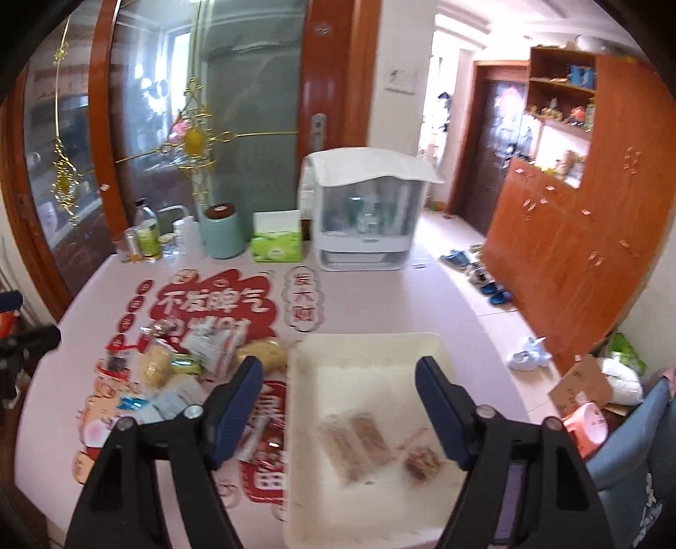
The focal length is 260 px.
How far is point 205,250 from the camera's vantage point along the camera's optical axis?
680mm

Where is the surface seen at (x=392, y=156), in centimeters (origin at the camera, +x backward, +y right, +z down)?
(-51.7, 12.2, -30.3)

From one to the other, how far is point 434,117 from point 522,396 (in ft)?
10.092

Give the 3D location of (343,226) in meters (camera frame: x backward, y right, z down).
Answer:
(-0.585, 0.012, -0.149)

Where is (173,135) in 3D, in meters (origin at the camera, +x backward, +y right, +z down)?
(-0.516, -0.463, -0.436)

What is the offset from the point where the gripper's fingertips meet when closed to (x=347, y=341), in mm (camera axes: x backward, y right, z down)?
(-270, 12, 42)

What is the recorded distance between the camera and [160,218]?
64.0 cm

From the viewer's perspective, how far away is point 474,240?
8.258ft

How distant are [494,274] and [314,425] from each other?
2.134 m

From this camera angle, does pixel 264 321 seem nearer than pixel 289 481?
No

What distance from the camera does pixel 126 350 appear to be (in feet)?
1.326

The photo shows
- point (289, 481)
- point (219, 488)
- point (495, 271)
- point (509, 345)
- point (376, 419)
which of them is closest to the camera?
point (289, 481)

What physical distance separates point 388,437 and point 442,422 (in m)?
0.322

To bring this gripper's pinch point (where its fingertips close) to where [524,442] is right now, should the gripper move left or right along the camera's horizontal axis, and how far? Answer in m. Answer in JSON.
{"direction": "right", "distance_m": 0.059}

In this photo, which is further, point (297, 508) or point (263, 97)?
point (263, 97)

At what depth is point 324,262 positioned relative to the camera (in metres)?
0.642

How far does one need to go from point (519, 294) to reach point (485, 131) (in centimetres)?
203.2

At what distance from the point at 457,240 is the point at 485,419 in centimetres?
273.9

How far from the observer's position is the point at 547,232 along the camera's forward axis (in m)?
1.317

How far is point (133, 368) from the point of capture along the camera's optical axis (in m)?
0.378

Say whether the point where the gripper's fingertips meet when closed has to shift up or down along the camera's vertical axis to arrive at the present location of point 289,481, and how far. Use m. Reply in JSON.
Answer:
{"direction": "down", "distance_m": 0.175}

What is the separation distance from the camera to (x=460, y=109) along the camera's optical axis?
7.543 feet

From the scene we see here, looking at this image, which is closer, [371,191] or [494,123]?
[371,191]

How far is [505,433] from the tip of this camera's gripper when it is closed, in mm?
87

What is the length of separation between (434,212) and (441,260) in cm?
118.0

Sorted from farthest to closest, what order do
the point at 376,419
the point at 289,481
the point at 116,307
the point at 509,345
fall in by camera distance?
1. the point at 509,345
2. the point at 116,307
3. the point at 376,419
4. the point at 289,481

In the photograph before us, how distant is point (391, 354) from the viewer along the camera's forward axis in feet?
1.398
